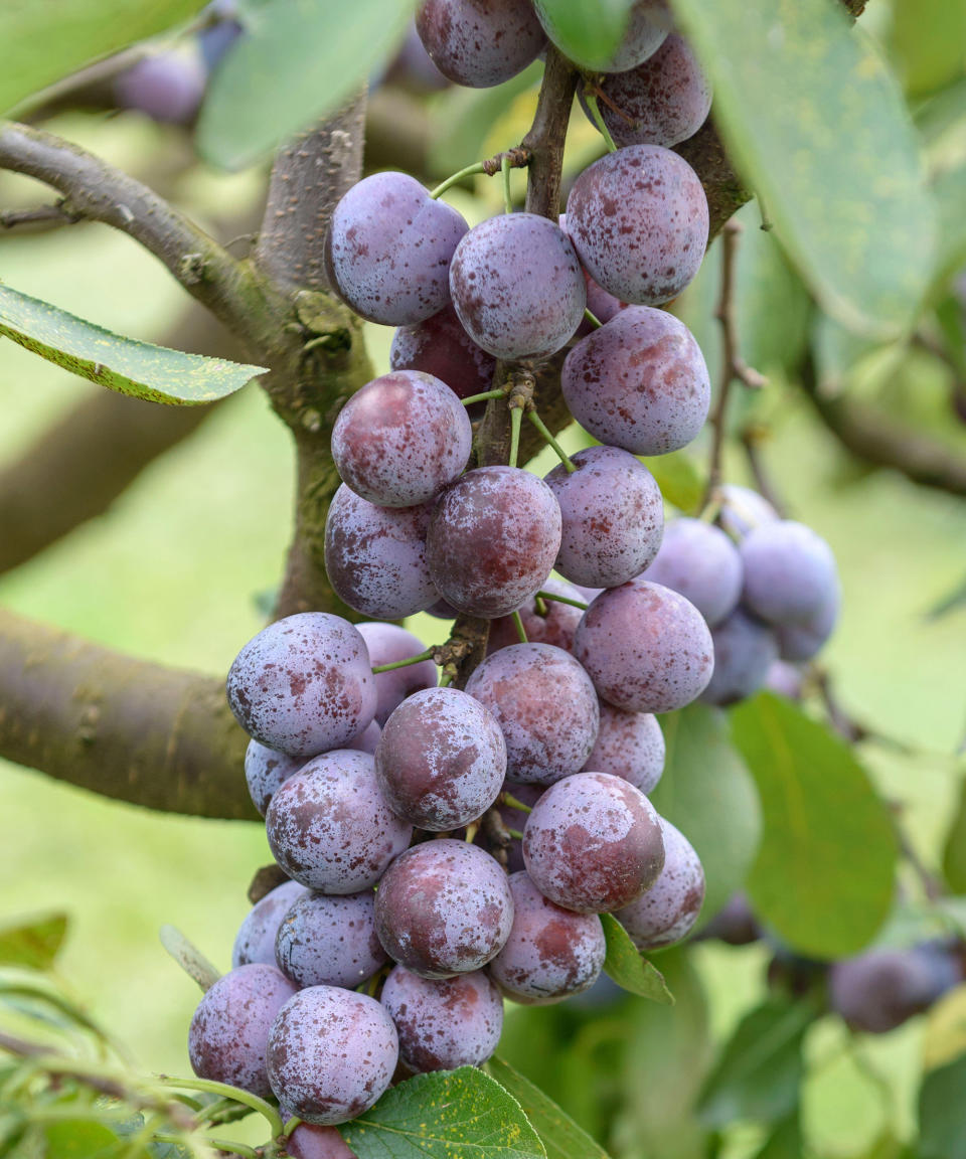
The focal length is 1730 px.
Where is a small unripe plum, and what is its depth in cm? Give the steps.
Location: (303, 684)
Endpoints: (234, 714), (367, 656)
Span in pixels = sqrt((367 - 234)^2 + (714 - 656)^2) = 145 px
True span: about 3.1 cm
Depth = focal length * true span / span in pixels = 1730 * 3.1 / 145 = 37.0 cm
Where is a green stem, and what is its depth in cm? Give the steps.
Location: (228, 1095)
Endpoints: (162, 1074), (281, 1118)
Span in pixels = sqrt((281 - 162)^2 + (1118 - 1074)^2) = 127 px
True span: about 2.6 cm
Depth = focal length * true span / span in pixels = 1730 * 2.6 / 127 = 35.4 cm
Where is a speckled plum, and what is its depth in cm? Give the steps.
Location: (639, 222)
Endpoints: (628, 147), (652, 305)
Span in pixels = sqrt((652 - 628)^2 + (305 - 147)^2) = 160 px
True span: about 3.2 cm
Depth = focal length * true span / span in pixels = 1730 * 3.2 / 160 = 34.6 cm
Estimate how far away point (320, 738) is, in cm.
37.3
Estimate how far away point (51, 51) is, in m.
0.271
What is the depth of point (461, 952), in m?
0.348
